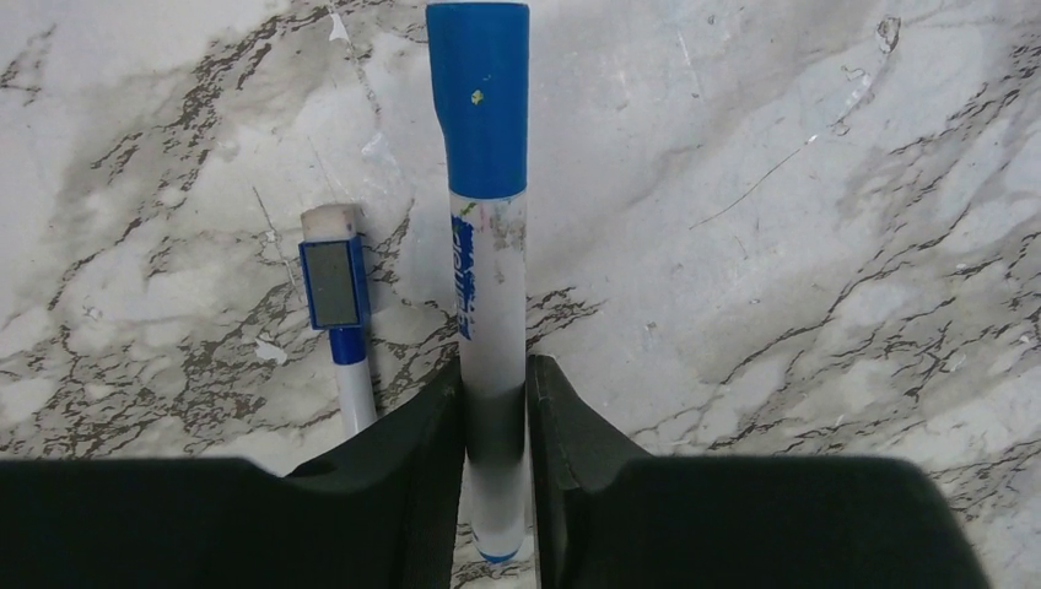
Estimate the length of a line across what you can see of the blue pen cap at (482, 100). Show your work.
True size ≈ 1.6 cm
Endpoints: (435, 100), (527, 100)
Size in pixels = 527 - 435 = 92 px
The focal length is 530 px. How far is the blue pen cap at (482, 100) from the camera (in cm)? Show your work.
Distance = focal length · true size / size in pixels = 530 · 1.6 / 92 = 9.2 cm
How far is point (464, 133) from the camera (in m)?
0.093
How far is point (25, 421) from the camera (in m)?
0.147
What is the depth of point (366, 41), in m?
0.128
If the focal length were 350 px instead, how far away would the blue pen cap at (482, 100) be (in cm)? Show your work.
Distance = focal length · true size / size in pixels = 350 · 1.6 / 92 = 6.1 cm
